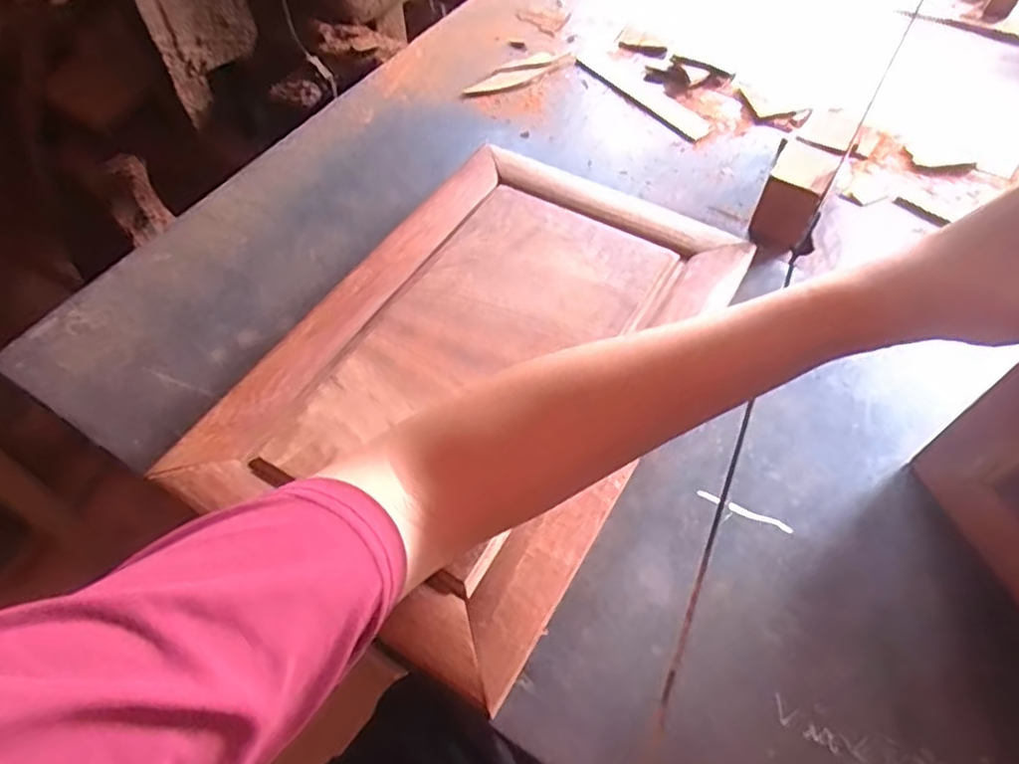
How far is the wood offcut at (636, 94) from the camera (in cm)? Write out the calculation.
Opposite edges: (580, 52), (705, 137)
Actual size ≈ 15.0 cm
Size in pixels = sqrt((705 - 580)^2 + (137 - 52)^2) = 151 px
Focal length ≈ 650 px
Depth = focal length * actual size / size in pixels = 650 * 15.0 / 151 = 64.6 cm
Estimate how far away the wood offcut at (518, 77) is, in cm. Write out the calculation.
Opposite edges: (461, 92), (573, 56)
Actual size ≈ 11.9 cm
Size in pixels = sqrt((573 - 461)^2 + (92 - 56)^2) = 118 px
Depth = focal length * actual size / size in pixels = 650 * 11.9 / 118 = 65.6 cm
